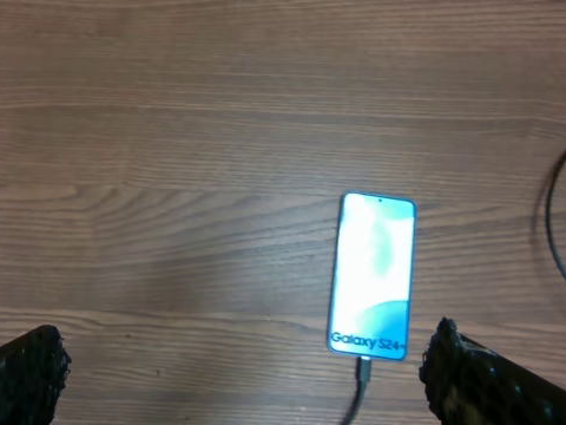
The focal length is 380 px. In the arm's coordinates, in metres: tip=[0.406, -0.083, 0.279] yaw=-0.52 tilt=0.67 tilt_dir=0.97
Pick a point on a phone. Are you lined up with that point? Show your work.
Phone: at (370, 301)
Going straight down, the gripper lands at: (233, 309)
Gap right in the picture ≈ 0.133 m
Gap up in the picture ≈ 0.008 m
Picture right, in the arm's axes = (cos(yaw), sin(yaw)) = (cos(-0.52), sin(-0.52)) = (0.868, -0.497)
Picture up, in the arm's axes = (-sin(yaw), cos(yaw)) = (0.497, 0.868)
Move = gap right × picture right + gap up × picture up = 0.133 × (0.868, -0.497) + 0.008 × (0.497, 0.868) = (0.119, -0.059) m
Goal = tip + move = (0.406, -0.083) + (0.119, -0.059) = (0.525, -0.142) m
Length of the move = √(0.119² + (-0.059)²) = 0.133 m
Lined up (within 0.02 m)? 0.133 ≥ 0.02, so no
